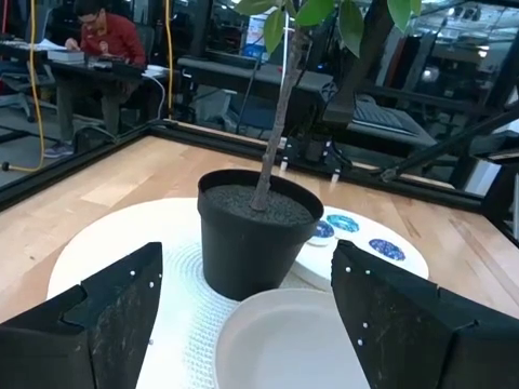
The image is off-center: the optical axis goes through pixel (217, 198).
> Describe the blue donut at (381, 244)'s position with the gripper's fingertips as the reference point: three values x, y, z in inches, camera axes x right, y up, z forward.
(8.0, -1.6, 13.6)
